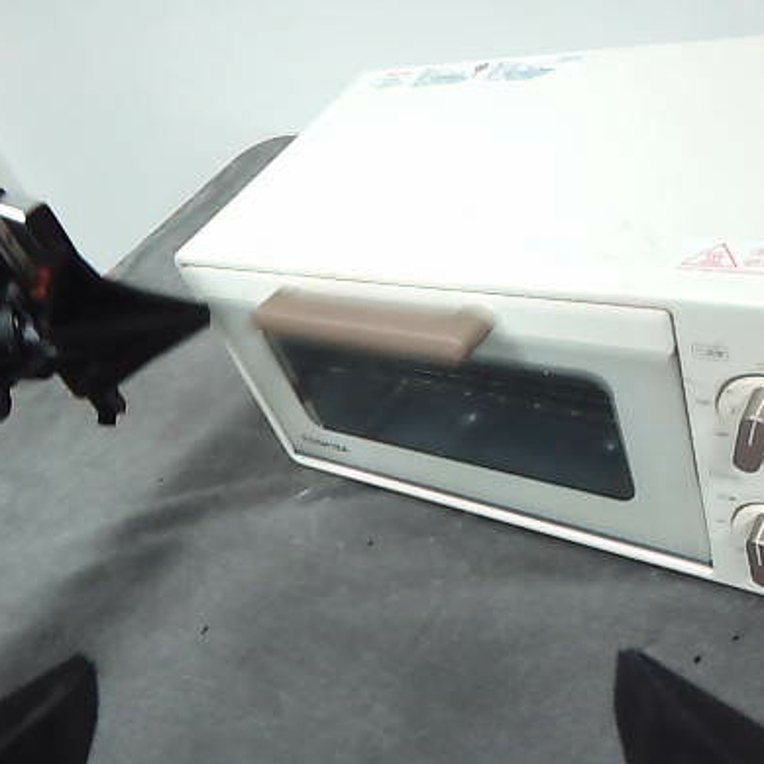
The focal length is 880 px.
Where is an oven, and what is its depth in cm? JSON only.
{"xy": [590, 177], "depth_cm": 41.5}
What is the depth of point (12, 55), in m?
1.218
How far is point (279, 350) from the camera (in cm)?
55.2
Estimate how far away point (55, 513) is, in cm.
73.5
